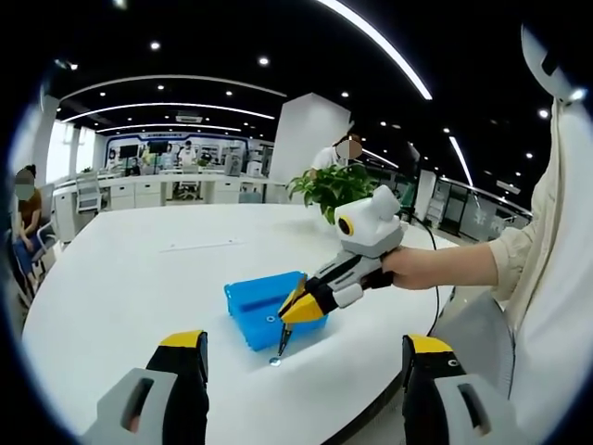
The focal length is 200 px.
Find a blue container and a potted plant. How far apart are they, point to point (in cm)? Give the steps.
Blue container: at (254, 300), depth ≈ 35.1 cm
Potted plant: at (338, 185), depth ≈ 74.2 cm
Difference across the image ≈ 39.7 cm
Depth difference = 74.2 - 35.1 = 39.1 cm
Distance = sqrt(difference across the image^2 + depth difference^2) = sqrt(39.7^2 + 39.1^2) = 55.7 cm
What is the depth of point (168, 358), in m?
0.06
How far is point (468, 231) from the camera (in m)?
4.13
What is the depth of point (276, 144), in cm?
346.2
